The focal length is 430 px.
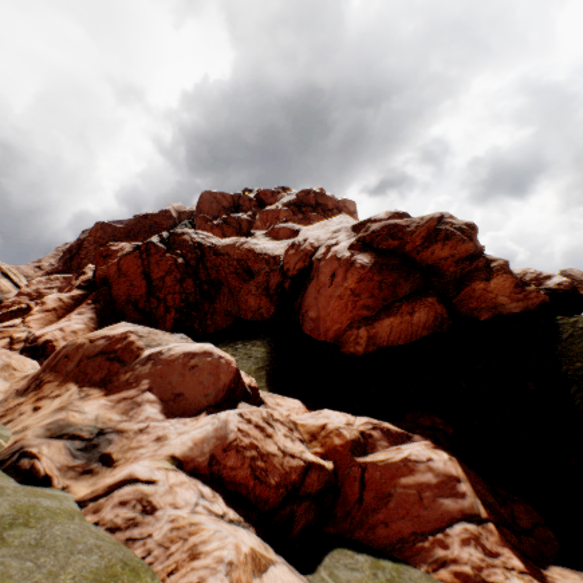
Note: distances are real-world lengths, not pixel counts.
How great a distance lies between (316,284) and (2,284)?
45.1 metres

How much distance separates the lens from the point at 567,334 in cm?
2516

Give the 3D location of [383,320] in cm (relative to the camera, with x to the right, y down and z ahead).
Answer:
(598, 195, 2897)

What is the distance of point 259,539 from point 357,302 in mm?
19114

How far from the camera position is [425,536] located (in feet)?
52.9

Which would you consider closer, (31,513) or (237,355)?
(31,513)

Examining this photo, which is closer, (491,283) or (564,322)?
(564,322)

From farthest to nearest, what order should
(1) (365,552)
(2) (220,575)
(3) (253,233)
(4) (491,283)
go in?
(3) (253,233) → (4) (491,283) → (1) (365,552) → (2) (220,575)

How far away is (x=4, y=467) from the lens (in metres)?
12.7

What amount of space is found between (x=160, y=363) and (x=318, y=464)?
26.5 ft

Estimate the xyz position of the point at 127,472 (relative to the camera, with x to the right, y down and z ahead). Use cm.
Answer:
(-503, 555, 1275)

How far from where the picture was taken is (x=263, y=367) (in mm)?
30386

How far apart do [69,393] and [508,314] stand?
84.6 feet

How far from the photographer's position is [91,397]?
1789 centimetres

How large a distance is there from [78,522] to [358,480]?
10.9m

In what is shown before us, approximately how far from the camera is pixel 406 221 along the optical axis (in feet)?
104

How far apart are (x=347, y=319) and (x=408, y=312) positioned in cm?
402

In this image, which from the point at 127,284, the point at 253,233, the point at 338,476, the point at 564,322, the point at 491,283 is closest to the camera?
the point at 338,476

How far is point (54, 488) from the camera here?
12877 millimetres

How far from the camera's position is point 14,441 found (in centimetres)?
1446

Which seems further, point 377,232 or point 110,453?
point 377,232

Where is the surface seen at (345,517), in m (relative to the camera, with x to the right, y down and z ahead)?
(2.03, 8.83, 17.01)

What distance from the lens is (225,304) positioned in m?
40.7
